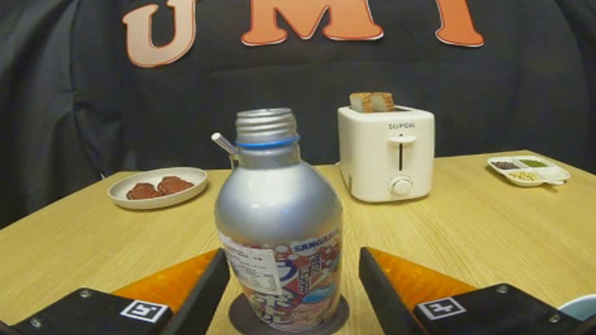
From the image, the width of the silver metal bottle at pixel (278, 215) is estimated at 2.6 inches.
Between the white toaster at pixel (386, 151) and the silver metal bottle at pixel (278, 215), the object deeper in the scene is the white toaster.
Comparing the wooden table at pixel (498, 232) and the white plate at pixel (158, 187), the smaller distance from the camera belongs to the wooden table.
